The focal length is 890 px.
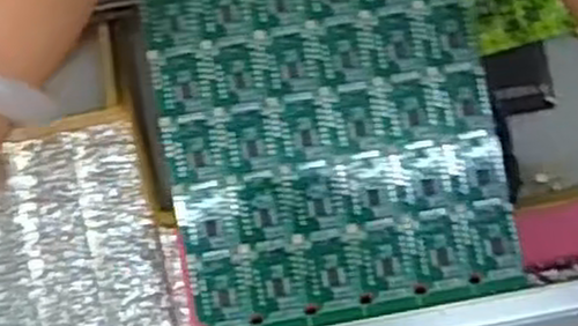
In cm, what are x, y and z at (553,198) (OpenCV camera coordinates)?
(12.8, 1.7, 44.1)

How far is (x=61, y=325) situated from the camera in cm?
44.6

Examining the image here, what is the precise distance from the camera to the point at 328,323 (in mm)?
357

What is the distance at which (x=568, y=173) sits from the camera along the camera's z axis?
438 millimetres

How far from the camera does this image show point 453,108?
14.30 inches

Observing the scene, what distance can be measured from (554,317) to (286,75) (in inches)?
5.55

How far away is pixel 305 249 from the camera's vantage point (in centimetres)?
35.8

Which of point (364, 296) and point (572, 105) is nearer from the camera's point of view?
point (364, 296)

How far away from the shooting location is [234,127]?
360 mm

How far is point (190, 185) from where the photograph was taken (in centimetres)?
35.8

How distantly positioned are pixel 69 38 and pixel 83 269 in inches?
7.55

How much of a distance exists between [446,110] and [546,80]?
100 millimetres

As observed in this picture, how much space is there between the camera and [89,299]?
44.8cm

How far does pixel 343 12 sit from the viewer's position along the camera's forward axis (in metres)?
0.36

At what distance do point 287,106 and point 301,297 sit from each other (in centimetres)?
7.7

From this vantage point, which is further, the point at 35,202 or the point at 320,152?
the point at 35,202

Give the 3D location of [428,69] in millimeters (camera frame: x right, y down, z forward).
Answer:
(56, -38, 364)

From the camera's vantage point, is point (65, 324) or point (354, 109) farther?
point (65, 324)

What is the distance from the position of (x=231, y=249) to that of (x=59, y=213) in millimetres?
133

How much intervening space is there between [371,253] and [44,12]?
16.2cm

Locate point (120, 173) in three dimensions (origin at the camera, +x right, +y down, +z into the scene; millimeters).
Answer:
(-86, 6, 450)
